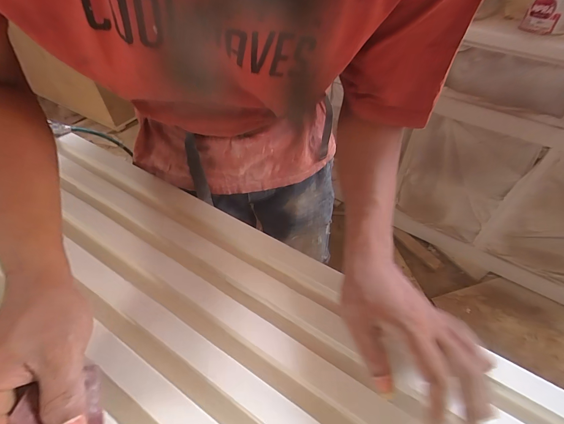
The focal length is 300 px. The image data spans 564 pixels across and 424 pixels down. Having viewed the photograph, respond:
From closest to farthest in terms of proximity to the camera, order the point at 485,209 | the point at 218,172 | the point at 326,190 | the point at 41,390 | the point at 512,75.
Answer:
the point at 41,390 → the point at 218,172 → the point at 326,190 → the point at 512,75 → the point at 485,209

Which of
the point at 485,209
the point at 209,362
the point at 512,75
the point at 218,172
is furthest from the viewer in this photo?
the point at 485,209

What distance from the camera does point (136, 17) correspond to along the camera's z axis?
21.6 centimetres

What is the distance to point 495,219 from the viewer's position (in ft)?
3.652

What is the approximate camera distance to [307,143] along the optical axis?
1.750 feet

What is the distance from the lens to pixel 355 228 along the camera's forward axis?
31.9 centimetres

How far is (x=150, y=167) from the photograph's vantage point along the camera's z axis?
0.540 metres

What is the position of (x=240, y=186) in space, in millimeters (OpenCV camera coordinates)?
(-75, -46, 545)

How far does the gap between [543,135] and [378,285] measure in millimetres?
1007

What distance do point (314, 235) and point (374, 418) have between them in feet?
1.549

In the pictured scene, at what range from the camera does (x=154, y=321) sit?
318 millimetres

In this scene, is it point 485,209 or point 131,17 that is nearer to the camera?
point 131,17

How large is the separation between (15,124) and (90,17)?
147mm

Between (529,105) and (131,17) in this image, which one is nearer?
(131,17)

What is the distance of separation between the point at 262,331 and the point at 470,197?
112.9 cm

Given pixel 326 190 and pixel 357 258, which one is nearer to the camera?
pixel 357 258

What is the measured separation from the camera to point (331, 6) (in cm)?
21.4

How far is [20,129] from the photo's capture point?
0.296 metres

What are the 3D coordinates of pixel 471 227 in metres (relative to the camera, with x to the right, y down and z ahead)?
(0.764, 0.062, 1.182)

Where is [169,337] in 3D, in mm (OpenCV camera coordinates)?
(-112, 125, 308)

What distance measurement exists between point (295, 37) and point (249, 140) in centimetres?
25.4

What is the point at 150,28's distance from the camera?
226mm

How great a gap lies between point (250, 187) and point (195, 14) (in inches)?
13.50
